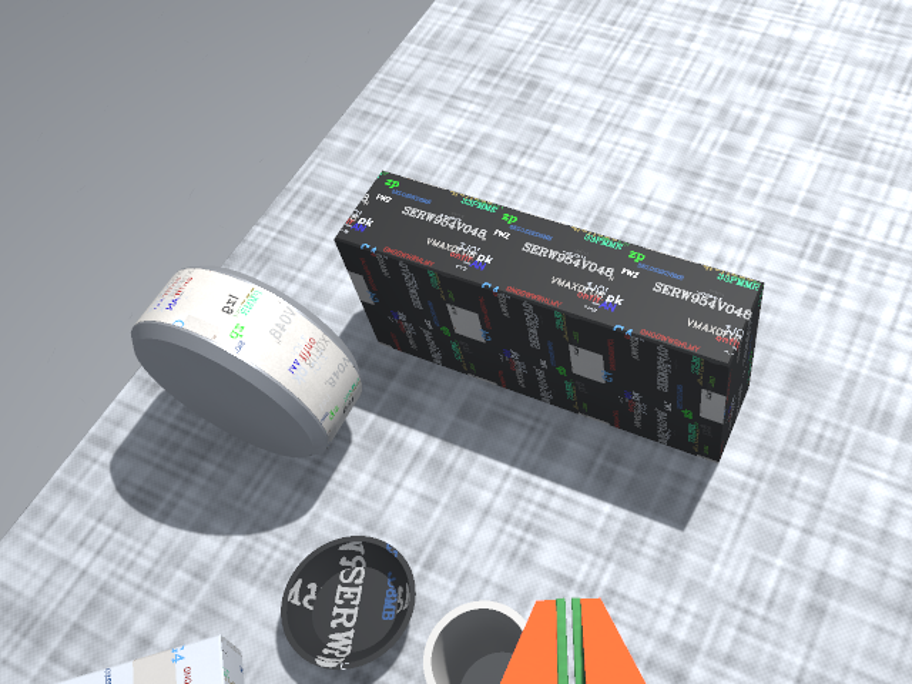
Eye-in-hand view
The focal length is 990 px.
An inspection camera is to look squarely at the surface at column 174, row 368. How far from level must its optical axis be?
0 degrees.

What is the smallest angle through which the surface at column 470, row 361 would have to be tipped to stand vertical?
0 degrees.

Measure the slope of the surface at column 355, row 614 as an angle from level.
0 degrees.

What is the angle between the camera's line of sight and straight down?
35 degrees.

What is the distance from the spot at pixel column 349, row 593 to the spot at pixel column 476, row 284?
5.0 inches.

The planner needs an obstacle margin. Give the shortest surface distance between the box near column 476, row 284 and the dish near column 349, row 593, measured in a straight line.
3.3 inches.

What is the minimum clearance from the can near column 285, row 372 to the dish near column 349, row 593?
1.4 inches.

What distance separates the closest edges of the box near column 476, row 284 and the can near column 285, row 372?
1.2 inches.

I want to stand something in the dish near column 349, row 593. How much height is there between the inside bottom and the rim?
0.4 inches.

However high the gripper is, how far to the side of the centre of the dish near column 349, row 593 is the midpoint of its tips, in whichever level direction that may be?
5.0 inches.

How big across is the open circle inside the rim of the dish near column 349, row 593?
1.8 inches.

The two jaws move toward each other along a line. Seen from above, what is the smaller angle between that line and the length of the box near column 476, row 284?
26 degrees.

